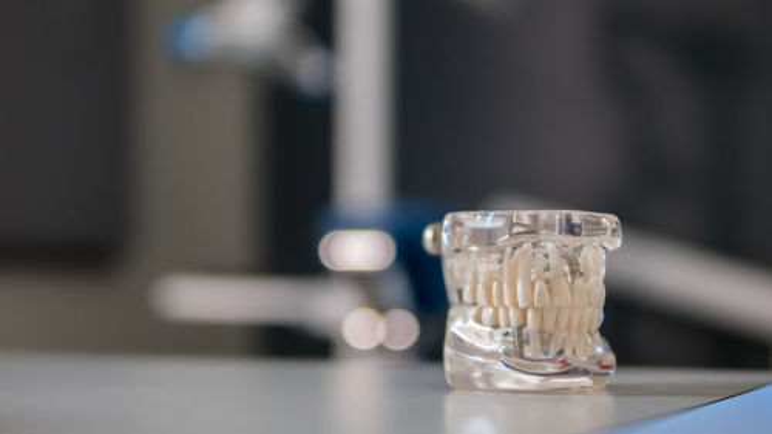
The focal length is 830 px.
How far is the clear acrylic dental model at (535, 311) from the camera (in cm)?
48.9
